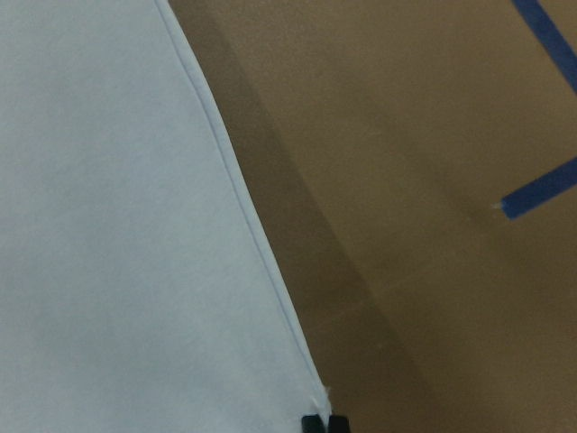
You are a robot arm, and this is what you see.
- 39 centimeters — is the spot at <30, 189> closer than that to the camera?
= yes
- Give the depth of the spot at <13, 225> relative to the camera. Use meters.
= 0.195
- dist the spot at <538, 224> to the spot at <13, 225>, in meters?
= 0.235
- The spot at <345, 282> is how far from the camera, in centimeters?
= 17.8
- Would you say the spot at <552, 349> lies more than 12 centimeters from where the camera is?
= yes
